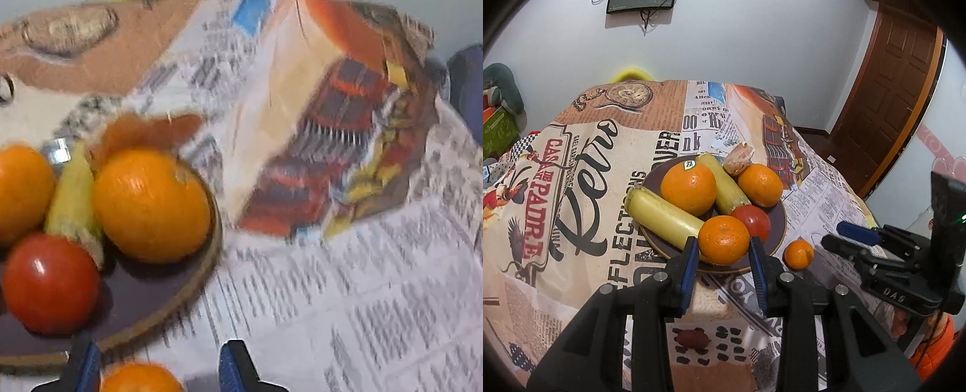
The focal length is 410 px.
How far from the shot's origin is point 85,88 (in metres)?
0.406

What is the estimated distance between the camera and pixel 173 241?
0.198 m

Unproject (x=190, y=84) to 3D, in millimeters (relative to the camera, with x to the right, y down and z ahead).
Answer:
(-45, -109, 383)

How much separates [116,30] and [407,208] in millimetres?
424

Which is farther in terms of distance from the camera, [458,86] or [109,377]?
[458,86]

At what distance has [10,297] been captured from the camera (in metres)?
0.166

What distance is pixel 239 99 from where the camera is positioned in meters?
0.346

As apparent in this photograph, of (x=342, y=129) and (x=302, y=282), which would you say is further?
(x=342, y=129)

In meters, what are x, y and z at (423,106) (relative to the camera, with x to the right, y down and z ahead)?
(0.185, -0.094, 0.376)

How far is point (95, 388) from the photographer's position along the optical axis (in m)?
0.096

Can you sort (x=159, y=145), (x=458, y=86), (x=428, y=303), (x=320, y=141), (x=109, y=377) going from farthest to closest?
(x=458, y=86) > (x=320, y=141) > (x=159, y=145) > (x=428, y=303) > (x=109, y=377)

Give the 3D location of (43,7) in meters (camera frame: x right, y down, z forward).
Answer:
(-0.632, -0.675, 1.176)

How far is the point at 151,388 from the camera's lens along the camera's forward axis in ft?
0.467

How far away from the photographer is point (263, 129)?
31.7 cm

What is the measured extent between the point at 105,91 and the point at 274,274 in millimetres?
285

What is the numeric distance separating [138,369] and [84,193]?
0.366ft

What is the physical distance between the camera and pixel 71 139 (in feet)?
1.092

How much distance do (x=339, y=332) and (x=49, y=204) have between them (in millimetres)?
176

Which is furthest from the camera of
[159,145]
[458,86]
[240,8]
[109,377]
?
[458,86]

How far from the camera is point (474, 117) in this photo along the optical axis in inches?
43.49

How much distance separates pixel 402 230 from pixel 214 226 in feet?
0.381

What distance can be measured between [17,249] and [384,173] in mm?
238

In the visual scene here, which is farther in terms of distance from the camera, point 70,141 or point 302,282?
point 70,141
